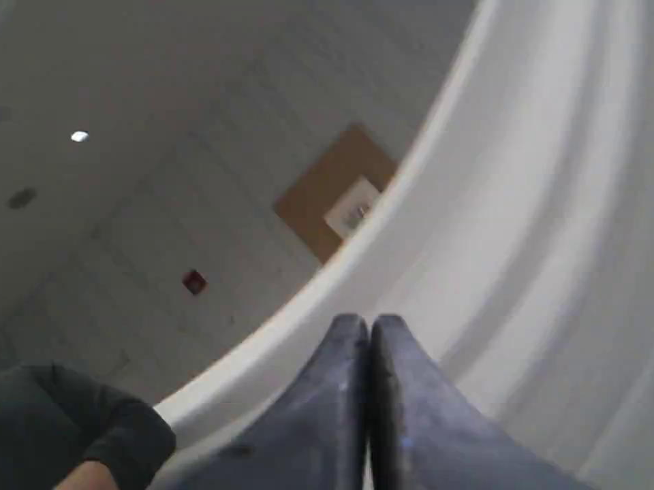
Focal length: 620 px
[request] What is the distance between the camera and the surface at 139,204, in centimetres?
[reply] Depth: 358.6cm.
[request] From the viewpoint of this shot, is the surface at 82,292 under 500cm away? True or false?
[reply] true
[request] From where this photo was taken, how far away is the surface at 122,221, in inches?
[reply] It's about 141.7in away.
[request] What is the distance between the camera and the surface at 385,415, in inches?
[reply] 3.5in from the camera.
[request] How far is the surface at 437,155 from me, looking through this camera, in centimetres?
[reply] 102.3cm from the camera.
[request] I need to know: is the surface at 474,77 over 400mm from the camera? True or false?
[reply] true
